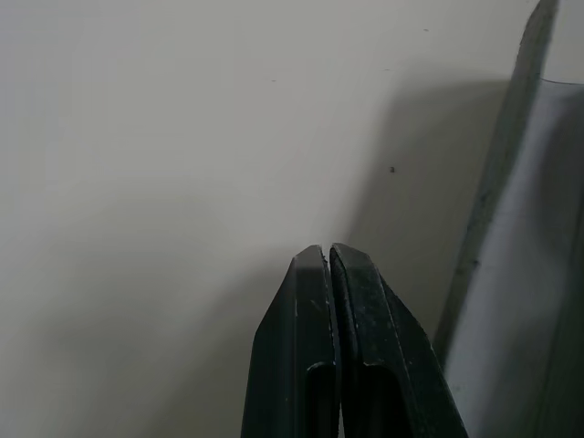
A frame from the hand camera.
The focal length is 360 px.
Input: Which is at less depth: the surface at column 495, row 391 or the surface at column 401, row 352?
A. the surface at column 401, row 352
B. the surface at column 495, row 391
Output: A
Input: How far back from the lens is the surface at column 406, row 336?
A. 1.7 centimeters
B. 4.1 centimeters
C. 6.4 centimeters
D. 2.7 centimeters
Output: C
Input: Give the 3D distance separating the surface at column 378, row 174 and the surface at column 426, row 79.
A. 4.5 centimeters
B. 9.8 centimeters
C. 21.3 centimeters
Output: A
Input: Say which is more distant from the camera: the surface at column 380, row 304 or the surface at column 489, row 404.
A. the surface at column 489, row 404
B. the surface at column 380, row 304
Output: A
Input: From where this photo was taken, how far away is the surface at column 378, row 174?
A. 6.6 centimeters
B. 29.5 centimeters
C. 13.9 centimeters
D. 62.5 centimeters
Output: C
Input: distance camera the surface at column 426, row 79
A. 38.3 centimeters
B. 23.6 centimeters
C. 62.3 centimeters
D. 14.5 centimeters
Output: D
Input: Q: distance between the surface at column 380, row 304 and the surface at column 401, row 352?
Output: 1.0 centimeters
